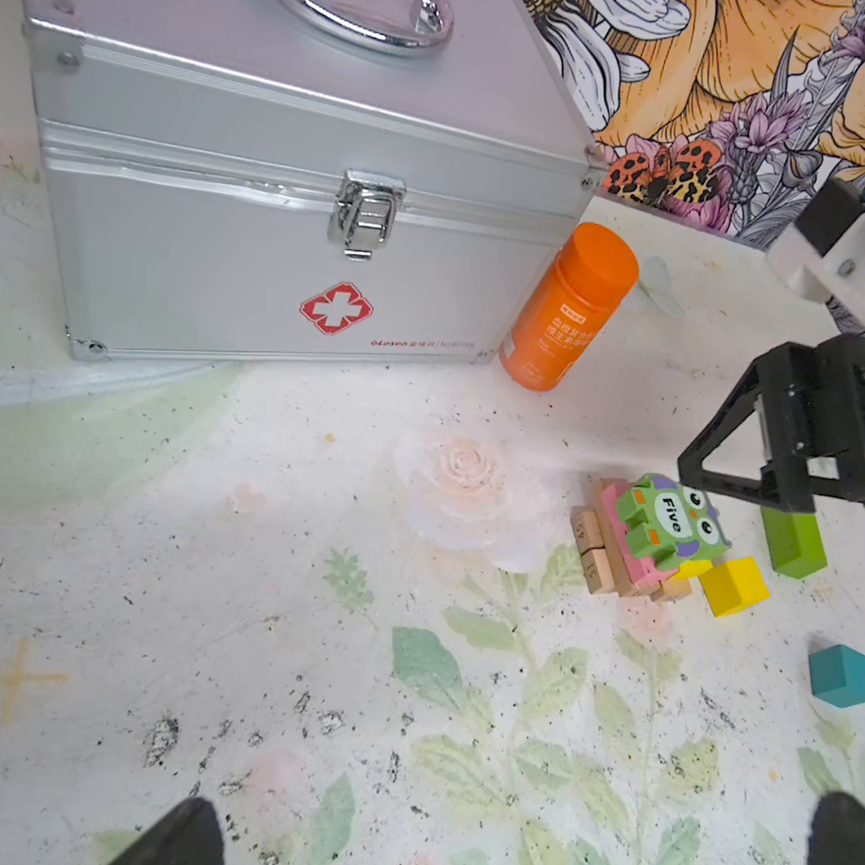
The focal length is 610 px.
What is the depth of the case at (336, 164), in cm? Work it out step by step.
Real span: about 24.9 cm
Edge pixels: (42, 164), (604, 164)
Span in pixels = 604 - 42 = 562 px
Depth = focal length * real span / span in pixels = 610 * 24.9 / 562 = 27.0 cm
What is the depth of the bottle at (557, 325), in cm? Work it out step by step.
Real span: about 11.6 cm
Edge pixels: (518, 383), (618, 237)
Span in pixels = sqrt((618 - 518)^2 + (383 - 237)^2) = 177 px
Depth = focal length * real span / span in pixels = 610 * 11.6 / 177 = 40.0 cm
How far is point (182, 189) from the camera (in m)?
0.253
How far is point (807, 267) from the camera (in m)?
0.290
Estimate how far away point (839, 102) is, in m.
0.660
